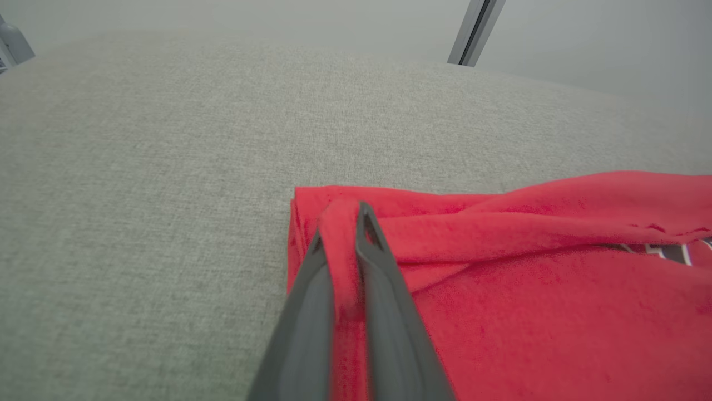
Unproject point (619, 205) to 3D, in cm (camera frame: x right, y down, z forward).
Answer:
(14.7, 0.8, 14.6)

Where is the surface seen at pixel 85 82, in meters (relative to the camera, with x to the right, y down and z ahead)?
(-0.217, -0.089, 0.209)

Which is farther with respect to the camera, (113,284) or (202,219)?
(202,219)

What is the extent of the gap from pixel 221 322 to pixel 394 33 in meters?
0.62

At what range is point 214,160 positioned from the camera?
0.16 meters

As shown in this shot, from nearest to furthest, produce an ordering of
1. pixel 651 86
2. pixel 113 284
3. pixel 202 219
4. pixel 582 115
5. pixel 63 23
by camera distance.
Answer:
pixel 113 284
pixel 202 219
pixel 582 115
pixel 63 23
pixel 651 86

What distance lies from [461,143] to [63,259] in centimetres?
23.1

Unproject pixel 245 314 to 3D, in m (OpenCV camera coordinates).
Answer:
(-0.043, 0.049, 0.107)

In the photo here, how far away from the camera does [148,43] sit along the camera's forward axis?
274mm

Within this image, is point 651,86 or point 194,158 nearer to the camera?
point 194,158

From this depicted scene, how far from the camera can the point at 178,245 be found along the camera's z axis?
4.81 inches

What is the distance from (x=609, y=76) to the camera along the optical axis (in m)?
0.63

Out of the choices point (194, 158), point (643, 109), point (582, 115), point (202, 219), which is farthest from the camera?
point (643, 109)

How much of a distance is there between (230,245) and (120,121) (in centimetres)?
13.2

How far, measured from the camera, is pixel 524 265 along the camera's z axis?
12.7 centimetres

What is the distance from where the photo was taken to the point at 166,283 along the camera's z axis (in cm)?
11.1

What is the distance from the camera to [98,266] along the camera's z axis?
112mm

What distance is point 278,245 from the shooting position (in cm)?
12.8

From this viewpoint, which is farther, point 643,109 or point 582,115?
point 643,109

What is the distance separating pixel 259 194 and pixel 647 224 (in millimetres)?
210

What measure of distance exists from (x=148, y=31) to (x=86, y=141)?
0.23 m

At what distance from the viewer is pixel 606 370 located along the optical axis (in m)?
0.10

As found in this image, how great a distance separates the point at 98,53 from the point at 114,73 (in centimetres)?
6.3
